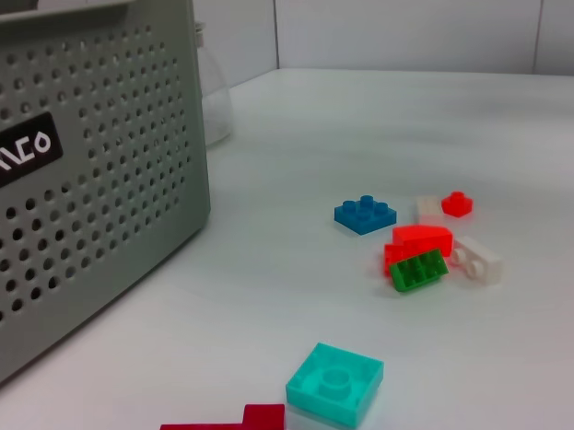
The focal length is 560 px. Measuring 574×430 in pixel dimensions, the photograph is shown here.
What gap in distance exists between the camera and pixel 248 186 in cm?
47.4

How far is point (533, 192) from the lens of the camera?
42.7 cm

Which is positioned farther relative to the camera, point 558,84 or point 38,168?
point 558,84

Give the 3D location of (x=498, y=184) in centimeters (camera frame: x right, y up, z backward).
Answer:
(16.6, 2.4, -44.4)

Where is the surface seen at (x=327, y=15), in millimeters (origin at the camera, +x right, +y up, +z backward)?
(62, 307, -866)

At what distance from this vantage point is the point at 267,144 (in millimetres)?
576

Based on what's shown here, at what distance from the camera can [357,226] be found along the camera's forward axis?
0.380 metres

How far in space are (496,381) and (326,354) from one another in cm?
7.4

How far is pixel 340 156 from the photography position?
52.8 centimetres

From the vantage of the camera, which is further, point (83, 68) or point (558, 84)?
point (558, 84)

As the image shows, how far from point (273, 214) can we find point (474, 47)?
1.753ft

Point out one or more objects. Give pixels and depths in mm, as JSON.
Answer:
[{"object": "storage bin", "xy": [97, 204], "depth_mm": 287}, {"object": "teal block", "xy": [334, 384], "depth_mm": 236}]

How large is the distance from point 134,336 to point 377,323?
12.6 cm

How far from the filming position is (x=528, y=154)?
502 mm

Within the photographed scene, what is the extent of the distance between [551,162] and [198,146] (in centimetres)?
30.3

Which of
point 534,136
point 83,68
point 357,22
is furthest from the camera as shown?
point 357,22

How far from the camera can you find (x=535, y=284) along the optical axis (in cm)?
31.5

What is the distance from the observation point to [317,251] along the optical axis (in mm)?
363
